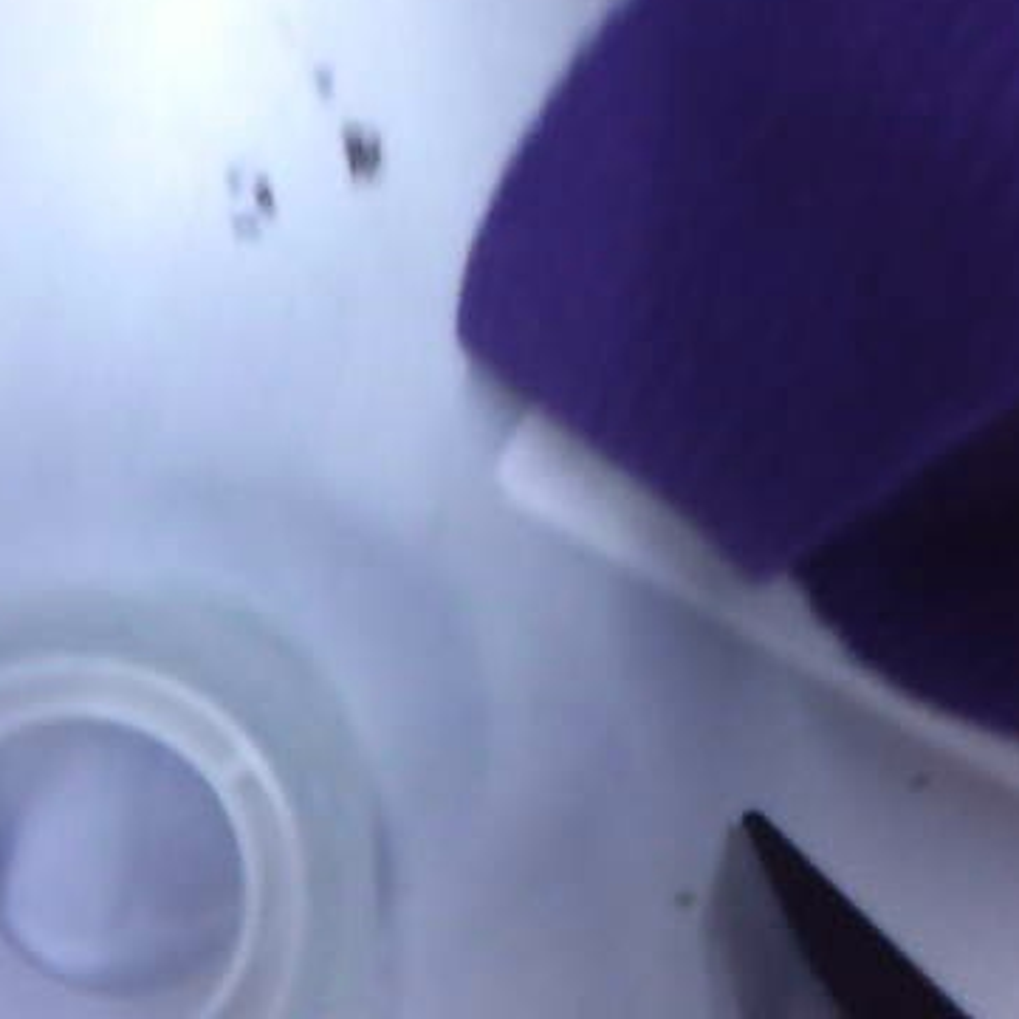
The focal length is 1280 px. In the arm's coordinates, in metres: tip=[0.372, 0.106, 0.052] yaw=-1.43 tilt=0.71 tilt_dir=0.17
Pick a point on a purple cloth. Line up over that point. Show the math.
Purple cloth: at (859, 244)
Spot straight below the gripper: (261, 786)
Gap right in the image ≈ 0.037 m
Gap up in the image ≈ 0.038 m
Image right, in the arm's axes = (cos(yaw), sin(yaw)) = (cos(-1.43), sin(-1.43)) = (0.140, -0.990)
Image up, in the arm's axes = (-sin(yaw), cos(yaw)) = (0.990, 0.140)
Move = gap right × image right + gap up × image up = 0.037 × (0.140, -0.990) + 0.038 × (0.990, 0.140) = (0.043, -0.031) m
New position = tip + move = (0.372, 0.106) + (0.043, -0.031) = (0.415, 0.075) m
Distance to move = √(0.043² + (-0.031)²) = 0.053 m
Already lined up (within 0.02 m)? 0.053 ≥ 0.02, so no
